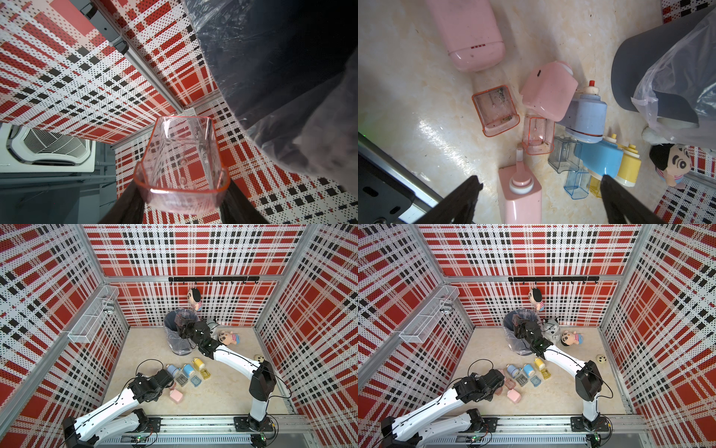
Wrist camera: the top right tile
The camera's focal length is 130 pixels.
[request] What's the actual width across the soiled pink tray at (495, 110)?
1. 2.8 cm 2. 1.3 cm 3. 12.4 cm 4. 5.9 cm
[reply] 4.
